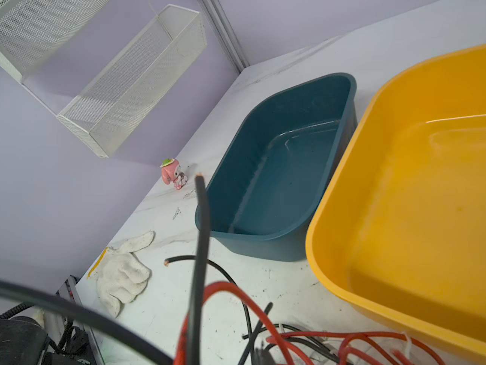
Carrying the pink figurine at <172, 174> to the teal bin at <268, 185> means a horizontal move to the right in the frame.
Vertical direction of the pink figurine at <172, 174> from the white glove at <120, 273> in the frame: up
The white glove at <120, 273> is the target; the vertical direction the teal bin at <268, 185> needs to travel in the image is down.
Horizontally in the image, the teal bin at <268, 185> is, relative to the white glove at <120, 273>, to the right.
